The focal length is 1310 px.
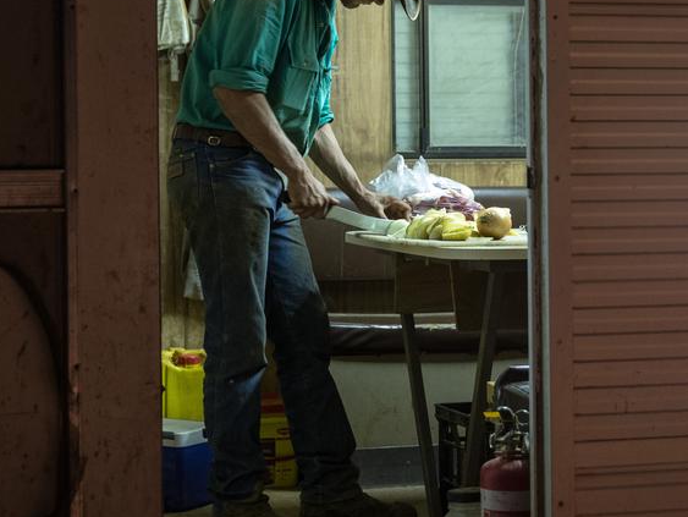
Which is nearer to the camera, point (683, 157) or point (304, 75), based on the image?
point (683, 157)

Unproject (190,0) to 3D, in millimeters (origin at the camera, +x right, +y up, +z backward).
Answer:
(-803, 1349, -6767)

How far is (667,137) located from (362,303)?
3925 millimetres

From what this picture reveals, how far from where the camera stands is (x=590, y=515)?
3123 millimetres

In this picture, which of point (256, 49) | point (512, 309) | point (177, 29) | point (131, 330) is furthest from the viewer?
point (177, 29)

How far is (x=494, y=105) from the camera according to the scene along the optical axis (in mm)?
7353

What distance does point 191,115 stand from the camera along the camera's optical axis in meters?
4.17

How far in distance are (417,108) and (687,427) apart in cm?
420

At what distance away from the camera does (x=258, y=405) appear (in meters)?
4.17

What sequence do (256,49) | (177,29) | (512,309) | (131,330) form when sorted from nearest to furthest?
(131,330) → (256,49) → (512,309) → (177,29)

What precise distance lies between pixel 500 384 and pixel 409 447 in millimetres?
1166

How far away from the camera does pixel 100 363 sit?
2.81 m

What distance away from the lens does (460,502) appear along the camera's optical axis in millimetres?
3638

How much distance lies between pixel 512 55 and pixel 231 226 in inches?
145

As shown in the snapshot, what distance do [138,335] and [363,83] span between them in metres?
4.43

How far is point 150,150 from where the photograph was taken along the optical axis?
282 cm

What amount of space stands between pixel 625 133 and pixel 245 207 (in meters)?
1.37

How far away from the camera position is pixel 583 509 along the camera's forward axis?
3.12m

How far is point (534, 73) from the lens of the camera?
3.08m

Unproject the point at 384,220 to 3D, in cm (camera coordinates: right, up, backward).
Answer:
(15, 14, -478)

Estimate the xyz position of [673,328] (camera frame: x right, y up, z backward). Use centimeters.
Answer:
(77, -16, -317)

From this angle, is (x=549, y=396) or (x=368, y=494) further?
(x=368, y=494)

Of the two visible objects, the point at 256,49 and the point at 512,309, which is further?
the point at 512,309
